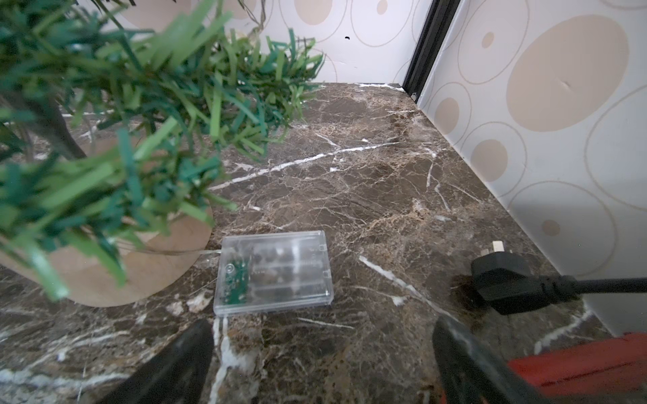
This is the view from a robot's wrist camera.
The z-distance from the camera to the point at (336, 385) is 13.8 cm.
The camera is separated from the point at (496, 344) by 16.2 cm.
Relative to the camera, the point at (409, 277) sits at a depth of 18.6 cm.
